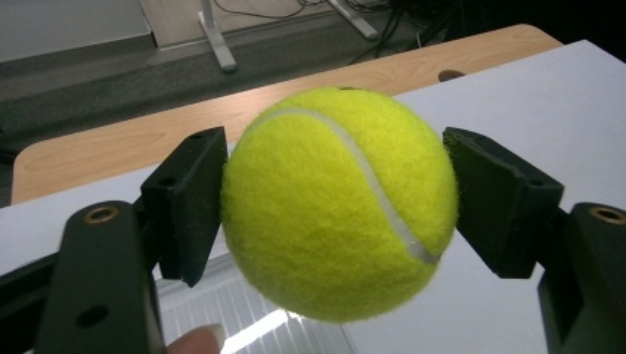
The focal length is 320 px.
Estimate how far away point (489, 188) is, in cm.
8.7
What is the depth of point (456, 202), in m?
0.09
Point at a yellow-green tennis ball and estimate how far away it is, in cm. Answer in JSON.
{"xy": [340, 189], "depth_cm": 7.7}
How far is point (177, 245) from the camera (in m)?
0.08
